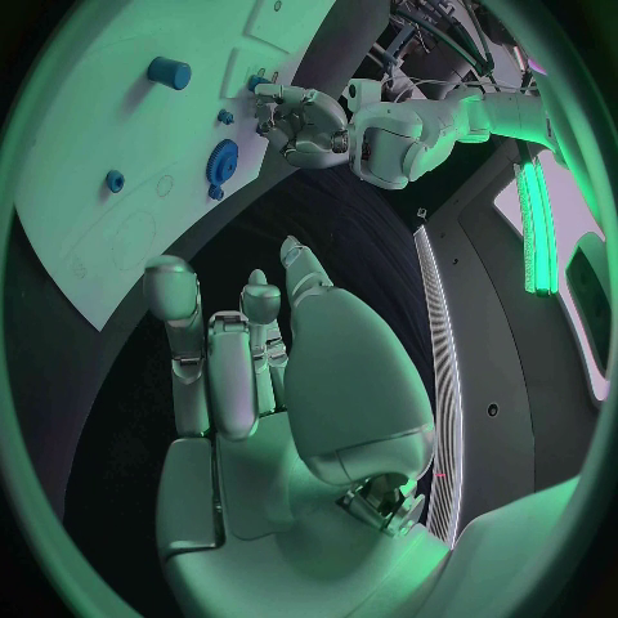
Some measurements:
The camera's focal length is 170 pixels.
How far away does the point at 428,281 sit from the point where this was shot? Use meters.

roughly 1.87 m

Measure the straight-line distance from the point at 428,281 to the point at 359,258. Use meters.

roughly 1.34 m

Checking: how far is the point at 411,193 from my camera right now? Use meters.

roughly 2.18 m

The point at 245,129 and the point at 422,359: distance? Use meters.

roughly 1.64 m

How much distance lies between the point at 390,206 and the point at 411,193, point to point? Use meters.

roughly 0.40 m

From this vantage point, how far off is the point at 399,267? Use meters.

roughly 1.61 m

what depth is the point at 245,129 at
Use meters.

roughly 0.21 m

